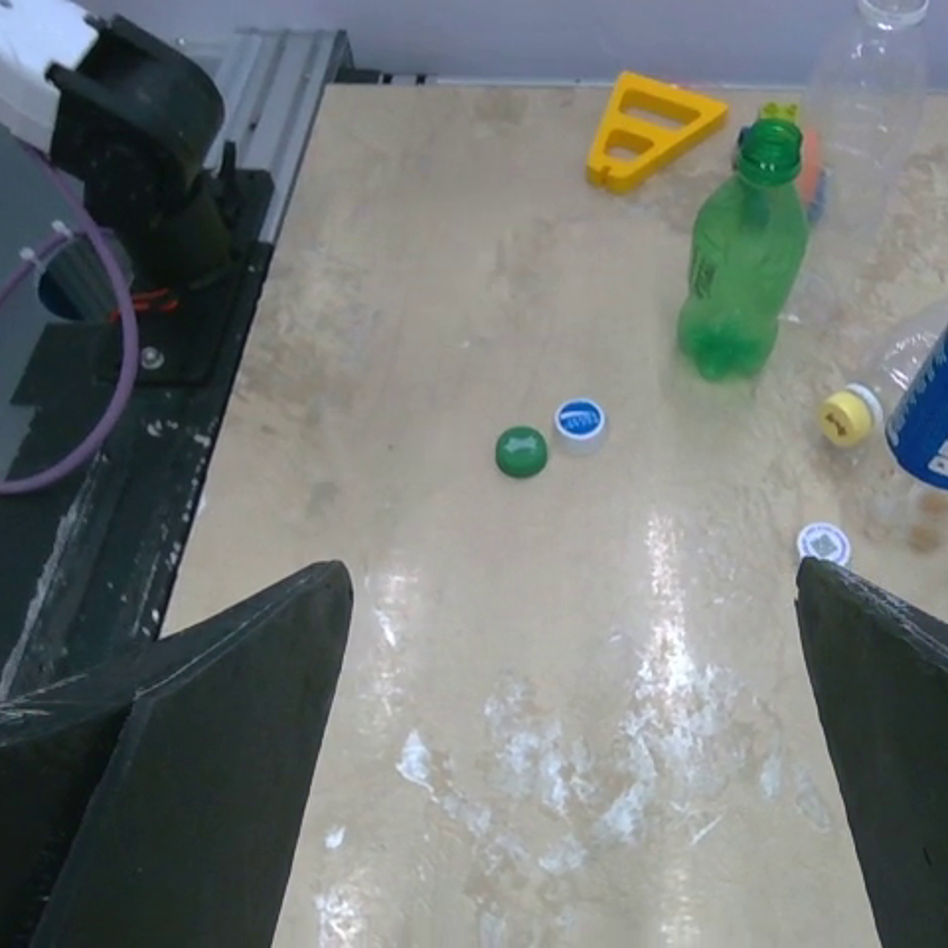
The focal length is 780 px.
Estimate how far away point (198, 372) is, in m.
0.473
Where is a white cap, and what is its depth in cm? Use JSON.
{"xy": [577, 419], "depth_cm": 45.3}
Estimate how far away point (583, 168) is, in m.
0.591
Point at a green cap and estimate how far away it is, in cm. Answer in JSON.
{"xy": [771, 143], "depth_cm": 36.7}
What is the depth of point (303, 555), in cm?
42.3
